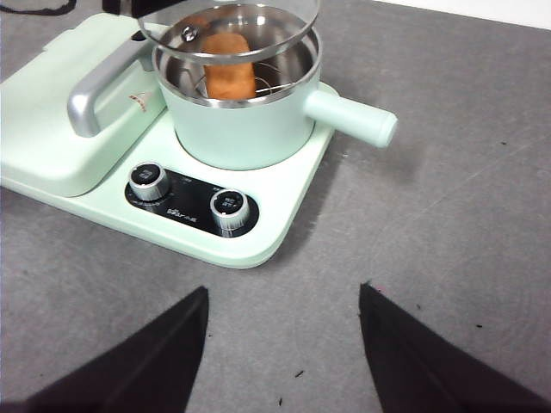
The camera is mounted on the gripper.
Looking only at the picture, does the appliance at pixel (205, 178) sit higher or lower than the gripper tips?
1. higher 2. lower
1
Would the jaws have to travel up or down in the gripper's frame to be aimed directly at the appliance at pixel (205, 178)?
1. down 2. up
1
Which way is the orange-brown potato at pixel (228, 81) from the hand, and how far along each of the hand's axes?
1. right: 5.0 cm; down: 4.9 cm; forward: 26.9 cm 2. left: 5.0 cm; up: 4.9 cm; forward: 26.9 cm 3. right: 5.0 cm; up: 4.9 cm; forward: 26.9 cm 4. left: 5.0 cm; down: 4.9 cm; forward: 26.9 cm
2
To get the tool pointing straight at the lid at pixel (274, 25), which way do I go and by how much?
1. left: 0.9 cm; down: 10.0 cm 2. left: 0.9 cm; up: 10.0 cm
2
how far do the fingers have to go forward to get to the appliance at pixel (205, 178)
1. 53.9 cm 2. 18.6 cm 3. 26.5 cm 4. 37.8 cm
3
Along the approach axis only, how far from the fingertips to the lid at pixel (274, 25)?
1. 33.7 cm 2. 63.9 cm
1
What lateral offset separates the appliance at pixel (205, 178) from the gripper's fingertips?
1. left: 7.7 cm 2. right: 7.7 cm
1
